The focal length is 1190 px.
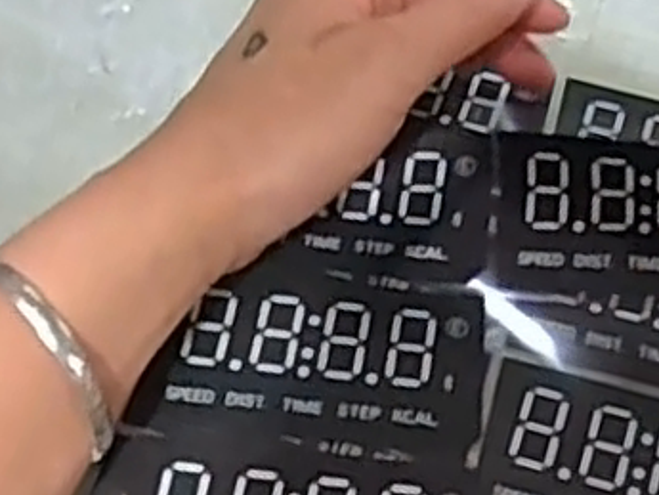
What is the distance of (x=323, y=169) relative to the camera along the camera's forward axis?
0.297 m

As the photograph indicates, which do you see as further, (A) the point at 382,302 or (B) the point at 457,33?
(A) the point at 382,302

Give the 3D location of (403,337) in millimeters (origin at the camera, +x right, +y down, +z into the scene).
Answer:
(21, 26, 338)

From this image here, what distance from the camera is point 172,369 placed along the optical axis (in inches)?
12.99

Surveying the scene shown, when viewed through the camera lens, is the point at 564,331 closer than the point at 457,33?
No

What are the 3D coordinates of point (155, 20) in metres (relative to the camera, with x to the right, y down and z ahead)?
(-0.058, -0.076, 0.398)

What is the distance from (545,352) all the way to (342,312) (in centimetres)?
5.9

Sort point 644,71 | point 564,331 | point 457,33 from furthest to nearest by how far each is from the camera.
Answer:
1. point 644,71
2. point 564,331
3. point 457,33

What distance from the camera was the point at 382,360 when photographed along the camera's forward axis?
334 mm

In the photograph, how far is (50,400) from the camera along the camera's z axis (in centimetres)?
27.7

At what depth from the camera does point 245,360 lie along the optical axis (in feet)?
1.092

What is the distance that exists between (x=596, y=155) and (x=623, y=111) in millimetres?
50

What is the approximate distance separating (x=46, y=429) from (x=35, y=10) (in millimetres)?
172

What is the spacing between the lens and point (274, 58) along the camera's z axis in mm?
300

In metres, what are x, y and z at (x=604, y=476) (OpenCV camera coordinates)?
(0.074, 0.062, 0.320)

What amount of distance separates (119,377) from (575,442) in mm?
125

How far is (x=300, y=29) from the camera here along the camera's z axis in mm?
301

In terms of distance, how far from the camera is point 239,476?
0.315 metres

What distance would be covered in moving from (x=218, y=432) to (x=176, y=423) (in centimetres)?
1.2

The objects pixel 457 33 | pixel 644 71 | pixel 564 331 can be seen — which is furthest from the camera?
pixel 644 71

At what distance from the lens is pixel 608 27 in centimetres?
40.0

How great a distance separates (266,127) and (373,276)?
72 mm
